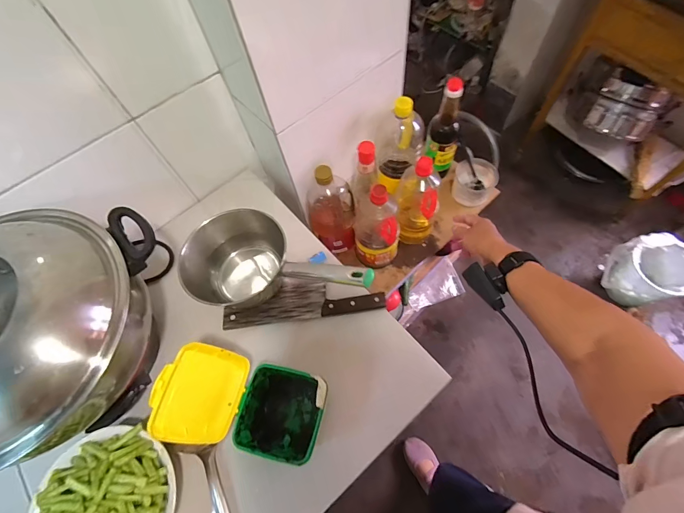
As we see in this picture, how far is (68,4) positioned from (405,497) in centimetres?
129.3

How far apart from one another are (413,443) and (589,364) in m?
0.923

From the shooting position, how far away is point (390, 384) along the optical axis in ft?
1.845

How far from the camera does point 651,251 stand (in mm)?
1120

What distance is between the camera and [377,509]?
1033mm

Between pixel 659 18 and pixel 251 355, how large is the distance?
157.8 centimetres

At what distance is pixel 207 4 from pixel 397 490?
4.129ft

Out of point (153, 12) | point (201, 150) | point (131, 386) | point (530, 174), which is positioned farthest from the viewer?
point (530, 174)

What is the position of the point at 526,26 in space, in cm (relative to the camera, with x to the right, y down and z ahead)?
(69.2, -85.9, 123.8)

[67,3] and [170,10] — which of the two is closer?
[67,3]

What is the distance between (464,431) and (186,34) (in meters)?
1.274

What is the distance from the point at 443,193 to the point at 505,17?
100.6 cm

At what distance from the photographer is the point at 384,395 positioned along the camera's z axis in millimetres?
557

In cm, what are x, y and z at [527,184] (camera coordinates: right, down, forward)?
(92.1, -35.3, 163.5)

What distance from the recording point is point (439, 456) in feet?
3.583

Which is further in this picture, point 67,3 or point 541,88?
point 541,88

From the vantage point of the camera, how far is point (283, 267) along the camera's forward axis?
1.813ft

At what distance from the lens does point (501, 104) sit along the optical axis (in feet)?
4.949

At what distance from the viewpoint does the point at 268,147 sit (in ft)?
2.449

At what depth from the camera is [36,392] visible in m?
0.417

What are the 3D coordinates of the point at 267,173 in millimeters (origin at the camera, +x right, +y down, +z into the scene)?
(-168, -189, 789)

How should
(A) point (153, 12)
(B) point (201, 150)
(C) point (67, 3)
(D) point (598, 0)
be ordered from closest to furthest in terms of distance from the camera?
(C) point (67, 3) < (A) point (153, 12) < (B) point (201, 150) < (D) point (598, 0)

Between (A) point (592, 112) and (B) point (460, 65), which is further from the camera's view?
(B) point (460, 65)
